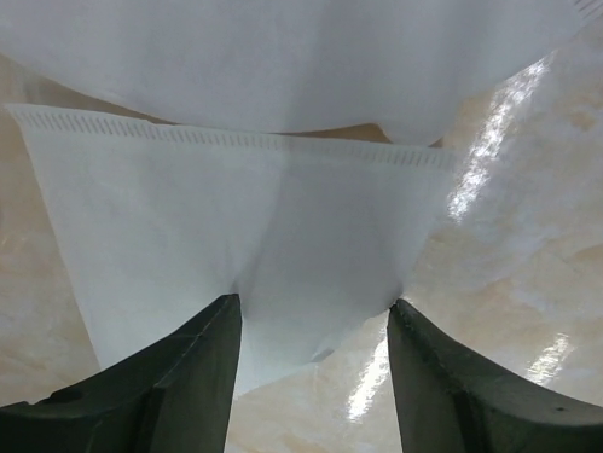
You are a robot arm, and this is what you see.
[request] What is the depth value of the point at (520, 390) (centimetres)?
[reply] 7.6 centimeters
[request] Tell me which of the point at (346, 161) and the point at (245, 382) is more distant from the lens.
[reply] the point at (245, 382)
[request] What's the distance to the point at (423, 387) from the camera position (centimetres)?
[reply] 9.8 centimeters
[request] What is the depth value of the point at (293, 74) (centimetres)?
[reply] 11.6 centimeters
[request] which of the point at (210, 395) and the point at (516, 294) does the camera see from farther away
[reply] the point at (516, 294)
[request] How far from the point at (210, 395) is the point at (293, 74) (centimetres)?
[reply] 7.9 centimeters
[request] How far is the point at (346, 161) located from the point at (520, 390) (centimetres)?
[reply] 7.3 centimeters
